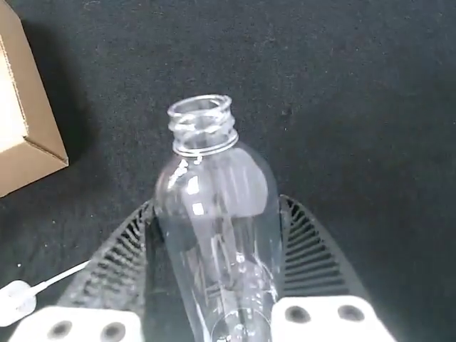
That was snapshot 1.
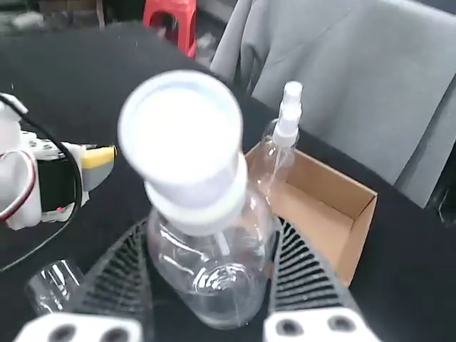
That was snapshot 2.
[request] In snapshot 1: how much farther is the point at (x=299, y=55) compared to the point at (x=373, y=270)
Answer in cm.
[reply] Roughly 4.9 centimeters farther from the camera.
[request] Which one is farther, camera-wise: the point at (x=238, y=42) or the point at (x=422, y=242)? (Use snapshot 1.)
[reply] My answer is the point at (x=238, y=42).
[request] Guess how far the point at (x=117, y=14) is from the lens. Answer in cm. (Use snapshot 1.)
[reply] 28.0 centimeters from the camera.
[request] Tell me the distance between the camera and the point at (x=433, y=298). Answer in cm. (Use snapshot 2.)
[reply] About 33.9 centimeters.
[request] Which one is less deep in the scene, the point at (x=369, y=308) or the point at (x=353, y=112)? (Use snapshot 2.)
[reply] The point at (x=369, y=308) is closer.
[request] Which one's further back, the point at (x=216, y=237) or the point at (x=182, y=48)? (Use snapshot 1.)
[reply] It would be the point at (x=182, y=48).
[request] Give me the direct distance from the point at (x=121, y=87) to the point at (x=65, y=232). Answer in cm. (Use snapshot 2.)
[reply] About 25.4 centimeters apart.
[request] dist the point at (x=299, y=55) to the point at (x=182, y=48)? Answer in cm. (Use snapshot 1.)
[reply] Around 9.3 centimeters.
